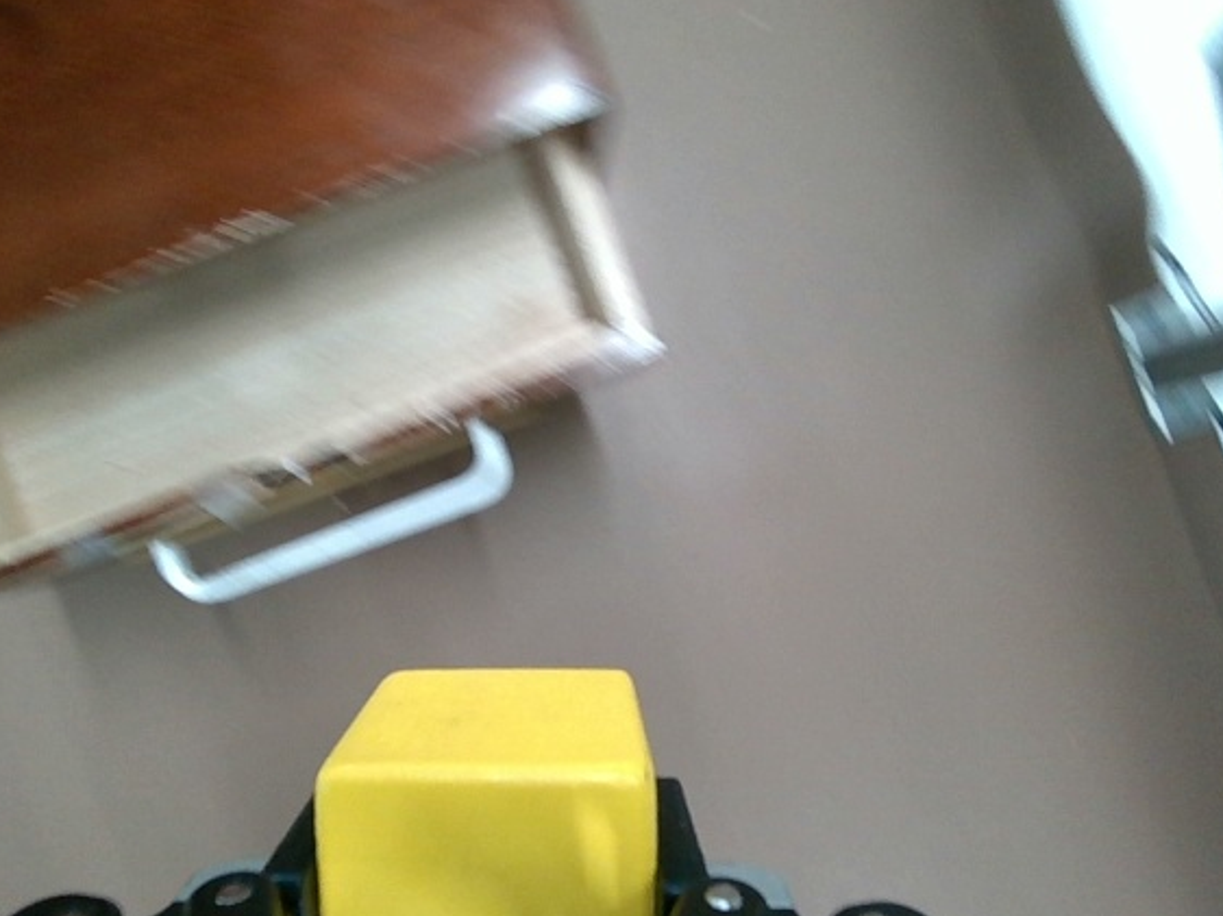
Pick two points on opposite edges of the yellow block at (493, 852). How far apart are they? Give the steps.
True size ≈ 5.0 cm
Endpoints: (318, 852), (656, 852)
Size in pixels = 656 − 318 = 338 px
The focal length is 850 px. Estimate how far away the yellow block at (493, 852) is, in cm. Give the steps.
Distance = focal length × true size ÷ size in pixels = 850 × 5.0 ÷ 338 = 12.6 cm
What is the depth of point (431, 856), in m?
0.123
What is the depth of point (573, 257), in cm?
41.1
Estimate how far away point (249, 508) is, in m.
0.382
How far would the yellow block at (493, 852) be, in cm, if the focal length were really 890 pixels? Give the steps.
Distance = focal length × true size ÷ size in pixels = 890 × 5.0 ÷ 338 = 13.2 cm
